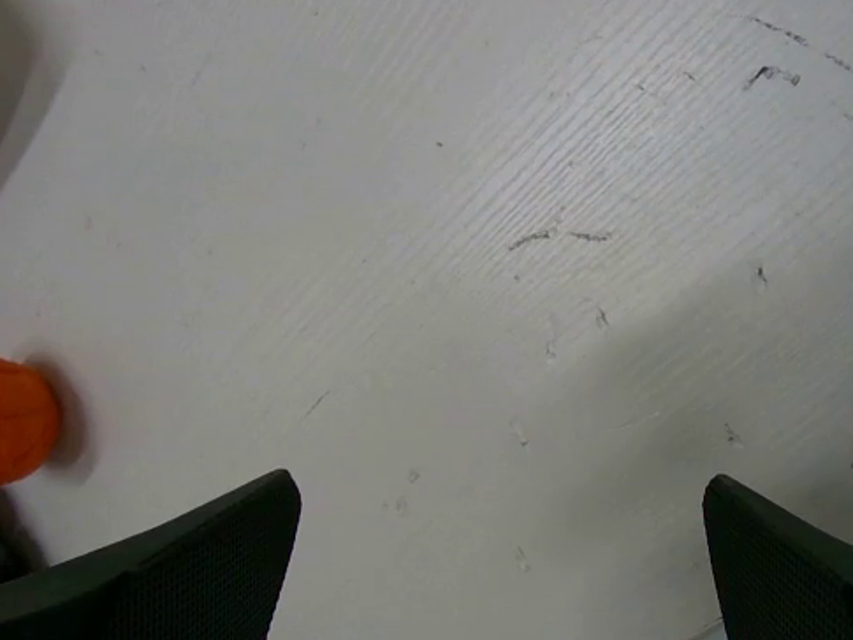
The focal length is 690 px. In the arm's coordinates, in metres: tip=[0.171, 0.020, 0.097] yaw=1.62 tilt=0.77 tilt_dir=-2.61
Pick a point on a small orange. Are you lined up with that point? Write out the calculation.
Small orange: at (13, 417)
Going straight down, the gripper lands at: (616, 411)
Offset right in the picture ~ -0.287 m
Offset up in the picture ~ -0.026 m
Picture right, in the arm's axes = (cos(yaw), sin(yaw)) = (cos(1.62), sin(1.62)) = (-0.049, 0.999)
Picture up, in the arm's axes = (-sin(yaw), cos(yaw)) = (-0.999, -0.049)
Move = offset right * picture right + offset up * picture up = -0.287 * (-0.049, 0.999) + (-0.026) * (-0.999, -0.049) = (0.040, -0.285) m
Goal = tip + move = (0.171, 0.020) + (0.040, -0.285) = (0.211, -0.265) m
Length of the move = sqrt(0.040**2 + (-0.285)**2) = 0.288 m
Lined up (within 0.02 m)? 0.288 >= 0.02, so no
